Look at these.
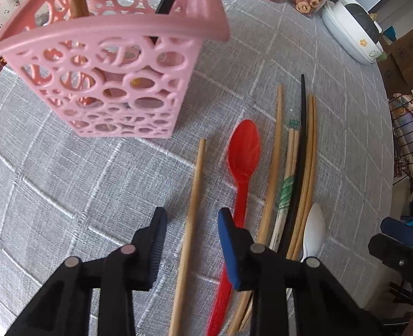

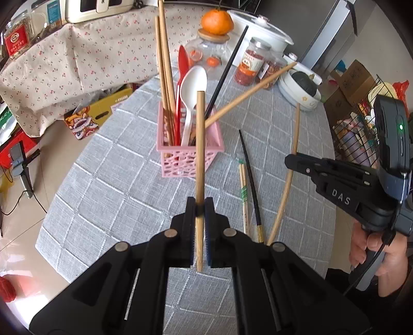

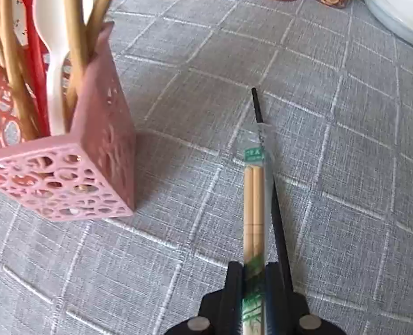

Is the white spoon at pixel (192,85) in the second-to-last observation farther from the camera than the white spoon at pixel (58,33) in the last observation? yes
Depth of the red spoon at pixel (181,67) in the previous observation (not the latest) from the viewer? about 157 millimetres
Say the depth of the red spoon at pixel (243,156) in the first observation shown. about 141 millimetres
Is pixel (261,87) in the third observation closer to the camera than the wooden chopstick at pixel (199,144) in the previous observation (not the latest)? no
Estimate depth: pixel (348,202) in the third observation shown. about 186 millimetres
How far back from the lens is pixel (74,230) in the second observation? about 181 millimetres
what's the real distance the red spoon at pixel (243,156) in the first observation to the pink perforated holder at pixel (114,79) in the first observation about 106 millimetres
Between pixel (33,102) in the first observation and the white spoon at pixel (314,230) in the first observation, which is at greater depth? the white spoon at pixel (314,230) in the first observation
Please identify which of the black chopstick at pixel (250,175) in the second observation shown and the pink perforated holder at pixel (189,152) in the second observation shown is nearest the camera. the pink perforated holder
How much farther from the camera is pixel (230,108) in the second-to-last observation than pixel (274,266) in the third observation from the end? 114 millimetres
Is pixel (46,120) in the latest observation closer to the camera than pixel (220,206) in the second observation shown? yes
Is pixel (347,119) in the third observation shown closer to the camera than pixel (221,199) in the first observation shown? no
